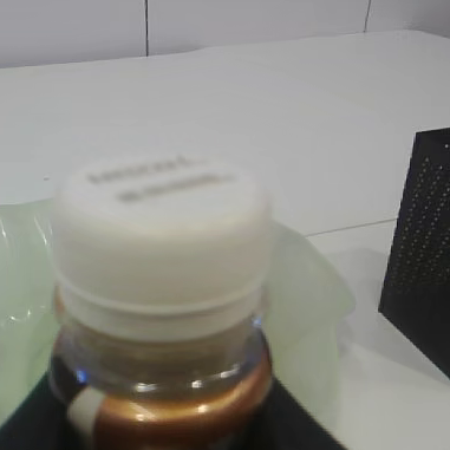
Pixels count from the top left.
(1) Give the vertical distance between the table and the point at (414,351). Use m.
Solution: roughly 0.000 m
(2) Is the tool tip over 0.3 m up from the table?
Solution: no
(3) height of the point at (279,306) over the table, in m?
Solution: roughly 0.033 m
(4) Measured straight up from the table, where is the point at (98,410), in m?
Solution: roughly 0.147 m
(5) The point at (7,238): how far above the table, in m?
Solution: roughly 0.044 m
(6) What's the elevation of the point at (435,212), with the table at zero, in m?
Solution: roughly 0.077 m
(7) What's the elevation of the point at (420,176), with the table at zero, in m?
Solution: roughly 0.090 m
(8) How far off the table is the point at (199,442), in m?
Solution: roughly 0.143 m
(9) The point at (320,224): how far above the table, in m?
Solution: roughly 0.000 m
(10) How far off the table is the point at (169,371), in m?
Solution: roughly 0.154 m
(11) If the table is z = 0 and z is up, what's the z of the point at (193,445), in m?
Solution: roughly 0.143 m
